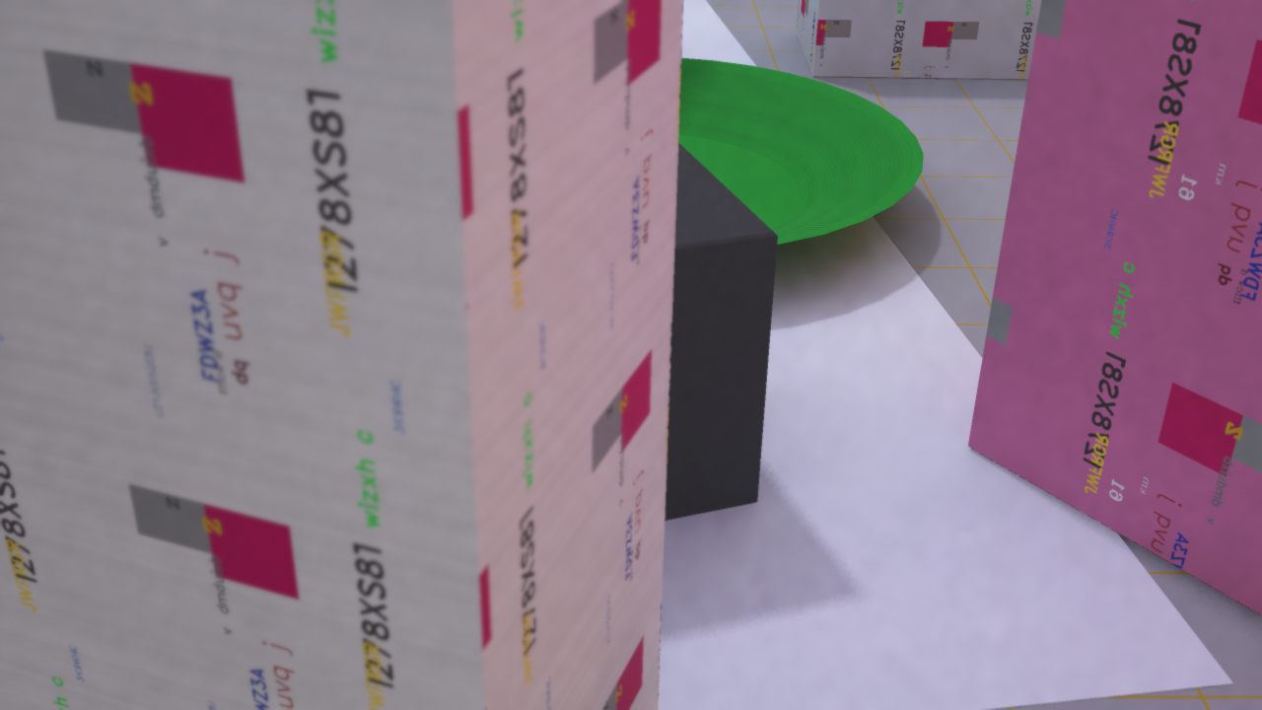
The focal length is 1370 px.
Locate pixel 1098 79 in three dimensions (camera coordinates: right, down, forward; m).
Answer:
(0.091, -0.054, 0.266)

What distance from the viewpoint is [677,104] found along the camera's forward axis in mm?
188

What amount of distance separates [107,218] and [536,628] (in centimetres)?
7.2

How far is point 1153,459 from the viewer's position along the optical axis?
281 millimetres

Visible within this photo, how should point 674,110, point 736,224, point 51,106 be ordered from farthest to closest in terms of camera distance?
point 736,224
point 674,110
point 51,106

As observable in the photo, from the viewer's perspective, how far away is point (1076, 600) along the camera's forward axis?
275 millimetres

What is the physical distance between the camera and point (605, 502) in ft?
0.629

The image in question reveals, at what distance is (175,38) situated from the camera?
0.134 metres

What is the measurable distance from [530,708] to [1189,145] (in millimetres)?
163

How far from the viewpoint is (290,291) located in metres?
0.143

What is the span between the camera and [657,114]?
0.593 feet

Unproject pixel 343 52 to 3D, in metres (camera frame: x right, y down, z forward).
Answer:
(-0.027, -0.028, 0.127)

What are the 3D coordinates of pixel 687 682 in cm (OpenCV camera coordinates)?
(1.0, 6.1, 25.3)

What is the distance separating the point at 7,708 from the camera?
20.0 centimetres

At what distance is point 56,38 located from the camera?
0.139 meters

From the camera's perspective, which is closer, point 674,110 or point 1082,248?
point 674,110

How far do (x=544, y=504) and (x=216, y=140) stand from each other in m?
0.059

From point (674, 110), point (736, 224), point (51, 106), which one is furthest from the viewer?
point (736, 224)

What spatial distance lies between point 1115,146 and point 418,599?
0.176 metres

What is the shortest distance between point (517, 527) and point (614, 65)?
56mm

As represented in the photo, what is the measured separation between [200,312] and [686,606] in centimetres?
14.6

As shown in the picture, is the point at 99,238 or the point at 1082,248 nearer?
the point at 99,238
